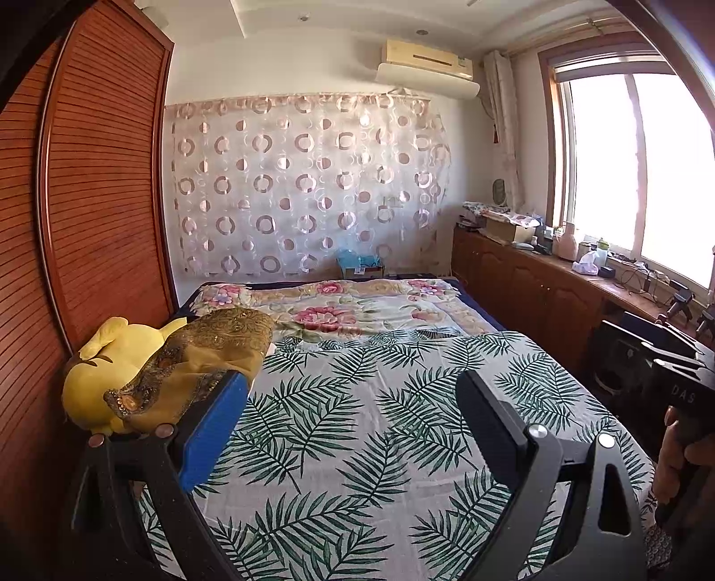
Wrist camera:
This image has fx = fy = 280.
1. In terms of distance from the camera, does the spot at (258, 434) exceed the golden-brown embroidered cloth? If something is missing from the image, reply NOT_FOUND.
No.
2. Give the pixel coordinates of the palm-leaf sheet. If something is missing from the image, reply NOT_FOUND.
(358, 425)
